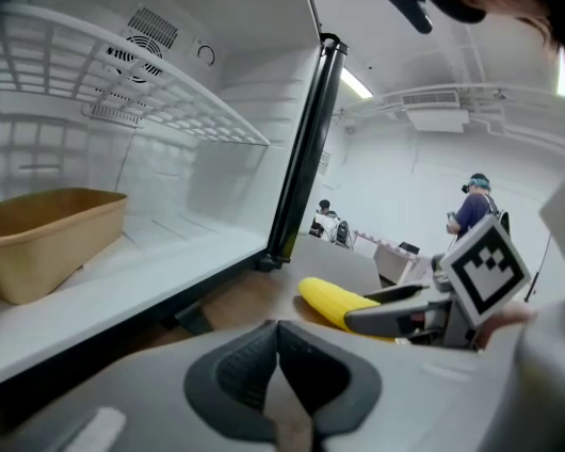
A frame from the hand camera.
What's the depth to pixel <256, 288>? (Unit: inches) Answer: around 9.3 inches
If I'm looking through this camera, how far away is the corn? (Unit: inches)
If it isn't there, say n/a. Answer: around 7.6 inches
